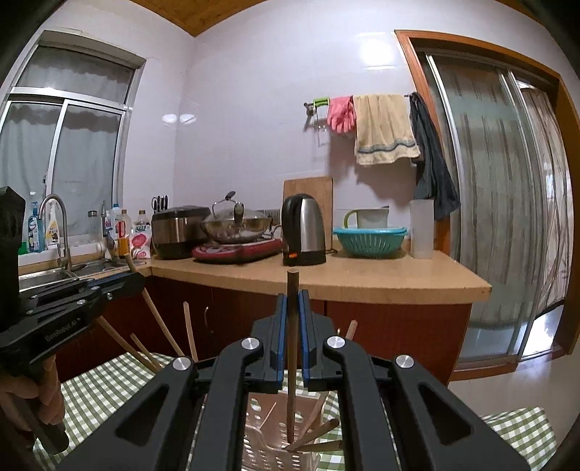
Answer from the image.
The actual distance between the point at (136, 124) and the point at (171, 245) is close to 1.05 m.
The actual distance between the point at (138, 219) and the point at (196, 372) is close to 1.31 m.
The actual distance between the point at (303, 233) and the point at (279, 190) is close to 0.53 m.
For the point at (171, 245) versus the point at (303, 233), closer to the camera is the point at (303, 233).
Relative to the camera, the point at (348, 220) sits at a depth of 0.85 m.
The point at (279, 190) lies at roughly 1.16 m from the camera.
